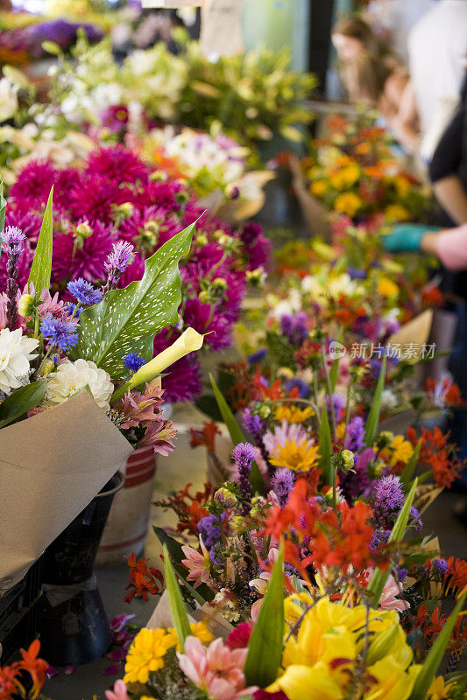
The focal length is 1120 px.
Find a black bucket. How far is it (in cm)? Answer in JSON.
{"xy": [75, 588], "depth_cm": 174.4}
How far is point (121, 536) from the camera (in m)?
1.967
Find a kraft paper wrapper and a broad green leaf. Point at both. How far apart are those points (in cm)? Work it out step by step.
Kraft paper wrapper: pixel (310, 204), depth ≈ 343.2 cm
Broad green leaf: pixel (135, 311), depth ≈ 165.4 cm
Difference in the image plane ≈ 54.3 cm
Depth difference = 343.2 − 165.4 = 177.8 cm
Total distance = √(difference in the image plane² + depth difference²) = √(54.3² + 177.8²) = 185.9 cm
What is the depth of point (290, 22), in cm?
395.5
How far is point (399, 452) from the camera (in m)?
1.880
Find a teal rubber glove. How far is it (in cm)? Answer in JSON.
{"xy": [406, 237], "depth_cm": 318.5}
